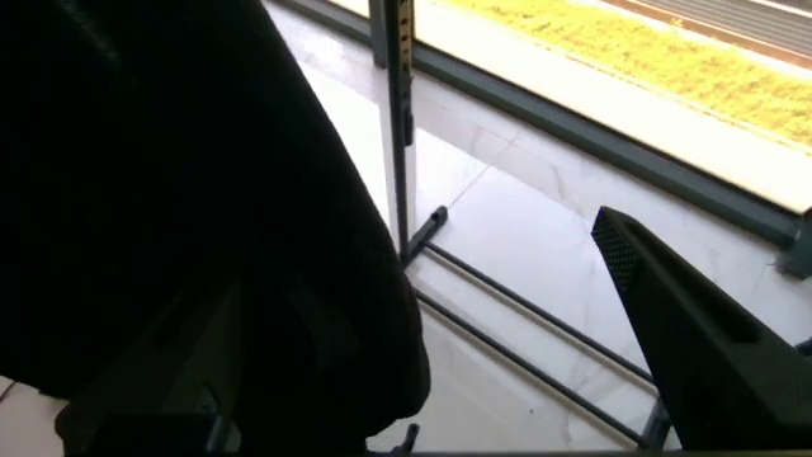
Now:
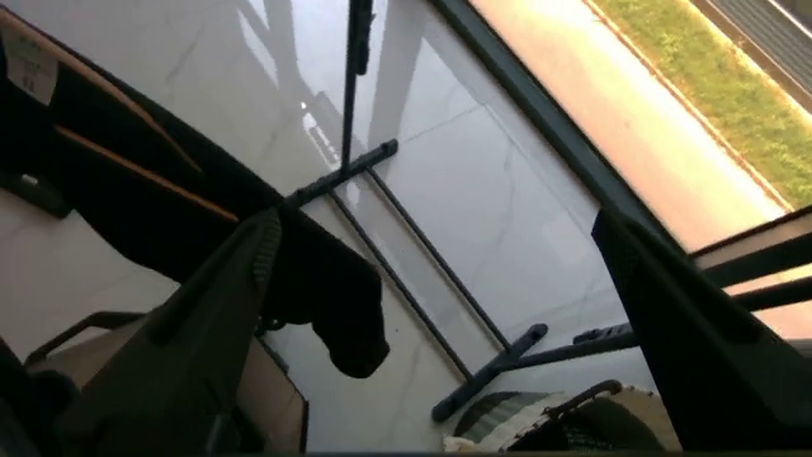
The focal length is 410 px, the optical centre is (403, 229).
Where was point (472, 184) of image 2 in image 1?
[538, 225]
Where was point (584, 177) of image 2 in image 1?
[647, 176]
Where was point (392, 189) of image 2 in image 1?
[459, 256]
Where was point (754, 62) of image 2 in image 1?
[699, 35]
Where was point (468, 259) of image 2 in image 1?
[573, 305]
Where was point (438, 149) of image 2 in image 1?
[486, 202]
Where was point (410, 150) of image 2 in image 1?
[461, 211]
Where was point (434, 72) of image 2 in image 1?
[447, 130]
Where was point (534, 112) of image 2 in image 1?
[565, 132]
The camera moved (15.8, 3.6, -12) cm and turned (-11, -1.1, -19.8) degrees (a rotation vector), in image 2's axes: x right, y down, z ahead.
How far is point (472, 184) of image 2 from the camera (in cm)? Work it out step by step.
In image 1: (538, 225)
Lens distortion: small
Without the rotation = (538, 225) rotated by (11, 1.1, 19.8) degrees = (555, 195)
Disparity in x = 555 - 472 = 83 px
Pixels from centre = 555 - 403 = 152 px
Depth = (focal length * move right - pixels from centre * move ahead) / disparity = (410 * 15.8 - 152 * (-12)) / 83 = (6478 - (-1824)) / 83 = 8302 / 83 = 100.0 cm
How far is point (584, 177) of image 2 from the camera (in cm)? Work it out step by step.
In image 1: (647, 176)
Lens distortion: small
Without the rotation = (647, 176) rotated by (11, 1.1, 19.8) degrees = (681, 186)
Disparity in x = 681 - 584 = 97 px
Pixels from centre = 681 - 403 = 278 px
Depth = (focal length * move right - pixels from centre * move ahead) / disparity = (410 * 15.8 - 278 * (-12)) / 97 = (6478 - (-3336)) / 97 = 9814 / 97 = 101.2 cm
